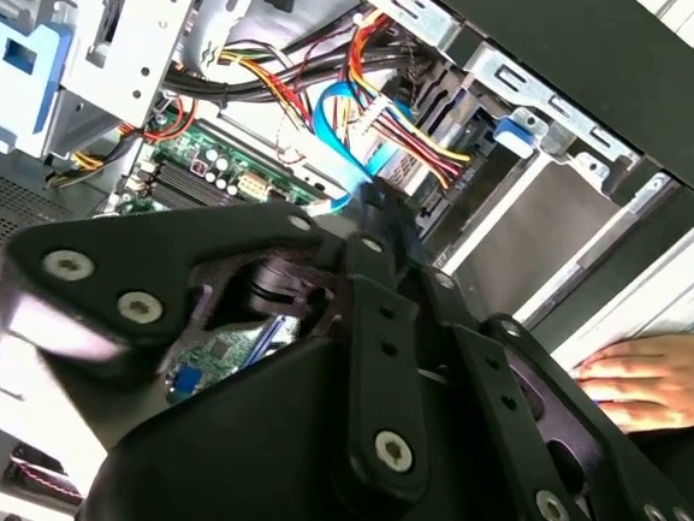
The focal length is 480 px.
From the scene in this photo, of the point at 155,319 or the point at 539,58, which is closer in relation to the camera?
the point at 155,319

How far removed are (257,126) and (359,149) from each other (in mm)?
79

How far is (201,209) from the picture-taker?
0.099 m

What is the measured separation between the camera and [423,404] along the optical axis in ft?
0.289

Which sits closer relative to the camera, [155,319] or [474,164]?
[155,319]

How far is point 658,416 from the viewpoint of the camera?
41.9 centimetres

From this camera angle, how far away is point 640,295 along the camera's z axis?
42.9 cm

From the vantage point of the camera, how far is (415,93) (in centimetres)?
30.9

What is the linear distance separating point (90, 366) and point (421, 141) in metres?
0.164

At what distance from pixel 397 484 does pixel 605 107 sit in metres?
0.173

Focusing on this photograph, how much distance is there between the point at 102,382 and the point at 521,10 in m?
0.170

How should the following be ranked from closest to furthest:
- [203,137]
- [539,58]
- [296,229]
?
[296,229], [539,58], [203,137]

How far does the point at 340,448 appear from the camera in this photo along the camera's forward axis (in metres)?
0.065

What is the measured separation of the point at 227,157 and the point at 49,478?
26.3 cm

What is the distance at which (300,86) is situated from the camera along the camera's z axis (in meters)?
0.286

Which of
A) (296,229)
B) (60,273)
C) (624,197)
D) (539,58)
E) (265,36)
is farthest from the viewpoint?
(265,36)

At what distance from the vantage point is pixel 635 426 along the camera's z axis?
1.415 feet

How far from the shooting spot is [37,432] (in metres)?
0.073

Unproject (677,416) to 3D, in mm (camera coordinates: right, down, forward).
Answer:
(288, 136, 412)

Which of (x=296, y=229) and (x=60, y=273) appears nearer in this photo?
(x=60, y=273)

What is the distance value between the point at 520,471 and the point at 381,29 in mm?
199

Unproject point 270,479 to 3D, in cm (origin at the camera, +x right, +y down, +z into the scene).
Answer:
(-1.0, 2.8, 6.2)

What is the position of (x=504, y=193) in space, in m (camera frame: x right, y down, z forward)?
(0.073, -0.031, 0.219)
